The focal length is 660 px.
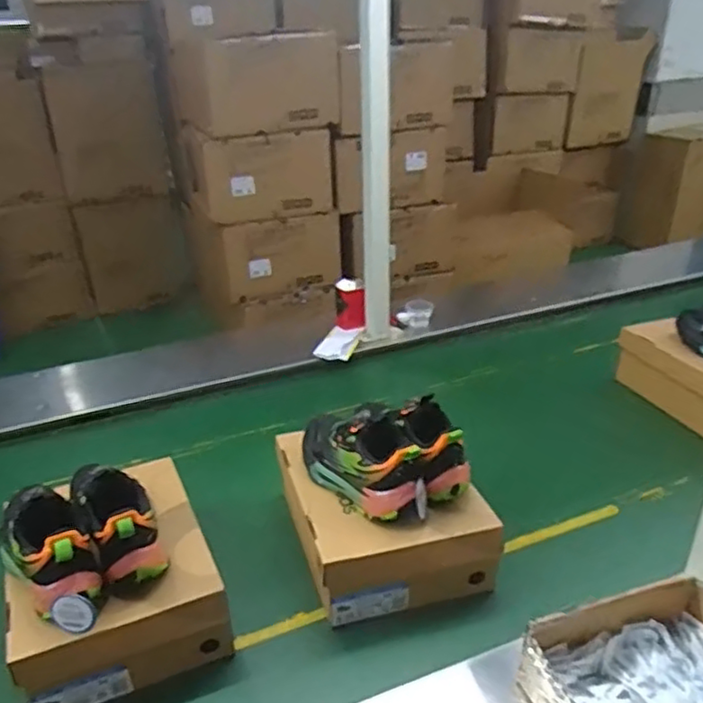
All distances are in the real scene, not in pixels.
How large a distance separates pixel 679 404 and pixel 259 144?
6.223ft

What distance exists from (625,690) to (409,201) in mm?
2380

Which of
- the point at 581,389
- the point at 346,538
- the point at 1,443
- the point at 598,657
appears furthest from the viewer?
the point at 581,389

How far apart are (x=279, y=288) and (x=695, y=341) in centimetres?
185.0

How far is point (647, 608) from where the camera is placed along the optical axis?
73.1 cm

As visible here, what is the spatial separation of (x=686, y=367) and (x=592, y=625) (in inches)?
28.69

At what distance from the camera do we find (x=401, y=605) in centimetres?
85.0

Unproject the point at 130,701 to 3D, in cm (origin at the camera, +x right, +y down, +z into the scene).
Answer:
(-26.2, 41.6, 74.7)

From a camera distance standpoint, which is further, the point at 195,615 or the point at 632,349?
the point at 632,349

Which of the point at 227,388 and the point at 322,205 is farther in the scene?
the point at 322,205

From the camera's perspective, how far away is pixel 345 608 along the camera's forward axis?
2.710 ft

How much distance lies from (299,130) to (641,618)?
232.4 cm

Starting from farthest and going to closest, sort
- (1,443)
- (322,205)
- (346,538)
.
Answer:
(322,205), (1,443), (346,538)

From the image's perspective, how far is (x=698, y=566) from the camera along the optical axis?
0.792 metres

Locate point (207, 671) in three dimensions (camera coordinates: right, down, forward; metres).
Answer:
(-0.177, 0.394, 0.779)

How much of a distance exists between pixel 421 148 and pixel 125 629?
2.506 metres

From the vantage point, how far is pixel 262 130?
2.612 metres

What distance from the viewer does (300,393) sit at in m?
1.444

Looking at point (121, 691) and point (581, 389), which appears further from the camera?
point (581, 389)

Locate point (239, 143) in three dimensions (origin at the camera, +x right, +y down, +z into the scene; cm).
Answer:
(-43.4, -80.0, 258.3)

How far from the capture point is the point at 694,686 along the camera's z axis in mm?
686

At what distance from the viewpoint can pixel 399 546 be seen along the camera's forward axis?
2.686 ft

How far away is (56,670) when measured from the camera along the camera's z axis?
2.229ft
